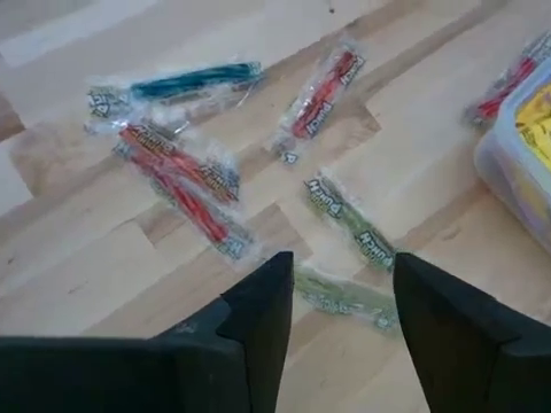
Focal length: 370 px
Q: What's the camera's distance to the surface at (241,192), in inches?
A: 10.2 in.
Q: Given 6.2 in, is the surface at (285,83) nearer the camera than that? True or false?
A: False.
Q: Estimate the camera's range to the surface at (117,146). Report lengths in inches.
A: 10.2 in.
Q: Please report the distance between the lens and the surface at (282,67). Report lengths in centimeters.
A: 28.7 cm.
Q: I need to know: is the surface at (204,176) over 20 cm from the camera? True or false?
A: True.
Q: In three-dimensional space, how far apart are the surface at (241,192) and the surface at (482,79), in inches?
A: 9.0 in.
